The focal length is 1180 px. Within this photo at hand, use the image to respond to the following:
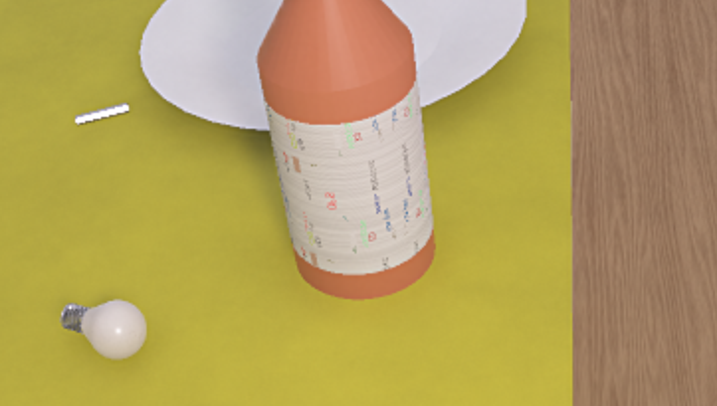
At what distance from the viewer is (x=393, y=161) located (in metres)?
0.491

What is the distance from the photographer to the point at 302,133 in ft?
1.570

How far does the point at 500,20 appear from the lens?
0.670 m

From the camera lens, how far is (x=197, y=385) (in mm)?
501
